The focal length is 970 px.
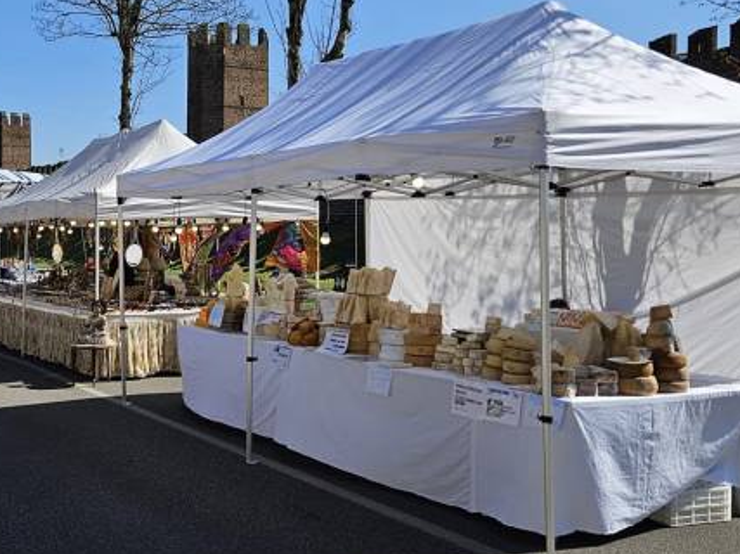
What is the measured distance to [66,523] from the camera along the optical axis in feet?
19.2

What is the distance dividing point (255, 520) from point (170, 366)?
6.62m

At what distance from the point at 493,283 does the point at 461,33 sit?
9.88 feet

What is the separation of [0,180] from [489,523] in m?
15.1

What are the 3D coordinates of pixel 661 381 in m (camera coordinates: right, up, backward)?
(1.71, -0.62, -5.84)

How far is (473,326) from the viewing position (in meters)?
9.95

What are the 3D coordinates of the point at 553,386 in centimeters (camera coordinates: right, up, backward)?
(101, -60, -541)

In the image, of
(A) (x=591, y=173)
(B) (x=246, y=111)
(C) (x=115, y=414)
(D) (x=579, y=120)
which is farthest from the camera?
(B) (x=246, y=111)

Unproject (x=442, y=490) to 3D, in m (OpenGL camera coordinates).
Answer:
(0.45, -1.34, -6.14)

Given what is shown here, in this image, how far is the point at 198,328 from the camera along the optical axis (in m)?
9.53

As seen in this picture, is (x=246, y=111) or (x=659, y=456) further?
(x=246, y=111)

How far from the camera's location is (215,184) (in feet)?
25.2

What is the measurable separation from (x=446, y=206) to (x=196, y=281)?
5.91m

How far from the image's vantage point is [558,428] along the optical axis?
5.30 meters

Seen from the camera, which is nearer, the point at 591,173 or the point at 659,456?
the point at 659,456

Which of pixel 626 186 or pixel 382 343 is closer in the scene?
pixel 382 343

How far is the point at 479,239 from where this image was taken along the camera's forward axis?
9788mm

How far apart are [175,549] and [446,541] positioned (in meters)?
1.52

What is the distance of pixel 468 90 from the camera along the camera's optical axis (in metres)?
5.99

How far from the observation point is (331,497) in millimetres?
6476

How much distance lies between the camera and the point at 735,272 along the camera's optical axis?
25.0 ft

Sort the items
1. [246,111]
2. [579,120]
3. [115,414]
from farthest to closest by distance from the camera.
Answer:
1. [246,111]
2. [115,414]
3. [579,120]

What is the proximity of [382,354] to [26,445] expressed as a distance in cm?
335
